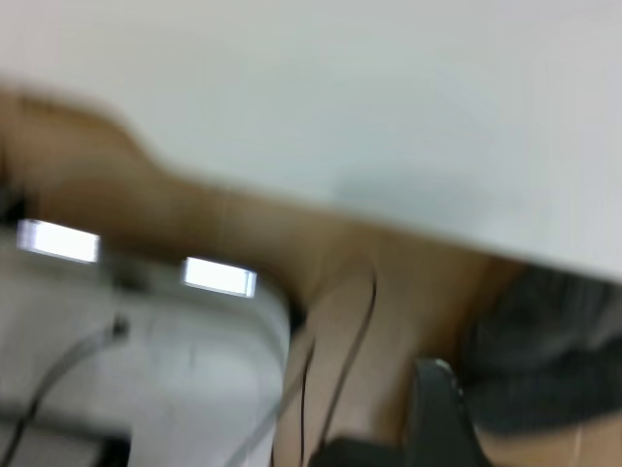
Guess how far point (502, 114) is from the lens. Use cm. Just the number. 37
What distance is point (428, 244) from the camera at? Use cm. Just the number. 39
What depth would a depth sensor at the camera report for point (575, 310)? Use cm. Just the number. 40
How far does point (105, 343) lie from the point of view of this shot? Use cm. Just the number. 39
